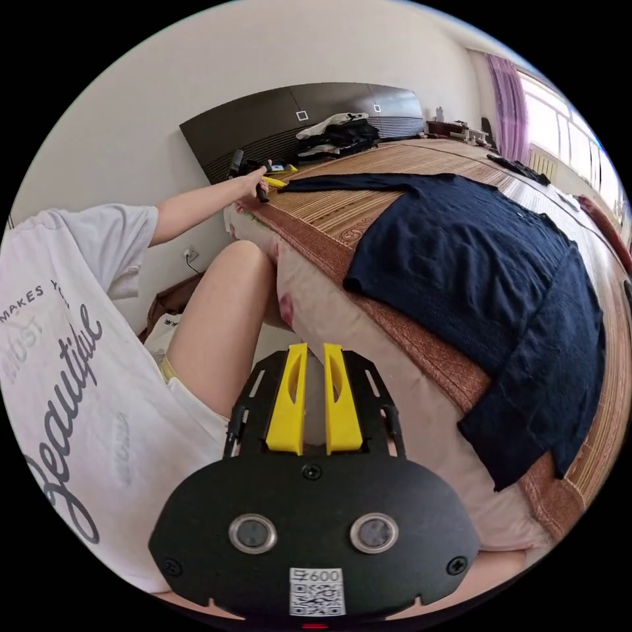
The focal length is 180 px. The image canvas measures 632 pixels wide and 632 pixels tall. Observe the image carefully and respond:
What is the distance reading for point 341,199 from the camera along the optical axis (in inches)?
22.69

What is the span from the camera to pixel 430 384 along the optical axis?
23.5 cm

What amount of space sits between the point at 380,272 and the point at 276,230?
0.377 metres

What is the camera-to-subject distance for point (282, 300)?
20.88 inches

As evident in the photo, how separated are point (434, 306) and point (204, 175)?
1.854 meters

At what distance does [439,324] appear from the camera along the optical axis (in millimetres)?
261

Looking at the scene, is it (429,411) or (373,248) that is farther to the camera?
(373,248)

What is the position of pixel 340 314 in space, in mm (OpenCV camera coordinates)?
(48, -19, 359)

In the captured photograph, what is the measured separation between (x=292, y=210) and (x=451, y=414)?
2.373ft

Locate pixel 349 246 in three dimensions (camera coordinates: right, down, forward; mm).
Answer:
(80, -183, 412)

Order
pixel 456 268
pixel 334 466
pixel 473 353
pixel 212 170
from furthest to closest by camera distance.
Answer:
pixel 212 170 > pixel 456 268 > pixel 473 353 > pixel 334 466

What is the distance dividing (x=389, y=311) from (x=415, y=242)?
7.72 inches

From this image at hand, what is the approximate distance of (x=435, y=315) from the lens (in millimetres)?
271

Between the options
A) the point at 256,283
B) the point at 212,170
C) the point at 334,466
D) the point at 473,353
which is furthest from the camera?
the point at 212,170

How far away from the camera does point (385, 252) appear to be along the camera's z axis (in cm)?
36.4

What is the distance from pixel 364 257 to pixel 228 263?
374 millimetres

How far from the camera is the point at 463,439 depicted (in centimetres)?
17.9

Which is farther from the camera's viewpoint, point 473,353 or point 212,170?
point 212,170

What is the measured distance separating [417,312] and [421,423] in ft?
0.589

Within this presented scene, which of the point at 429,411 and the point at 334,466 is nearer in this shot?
the point at 334,466

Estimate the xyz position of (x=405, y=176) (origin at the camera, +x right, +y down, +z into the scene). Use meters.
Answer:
(0.400, -0.658, 0.611)

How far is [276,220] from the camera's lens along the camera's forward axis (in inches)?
22.91

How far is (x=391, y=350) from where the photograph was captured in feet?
0.934
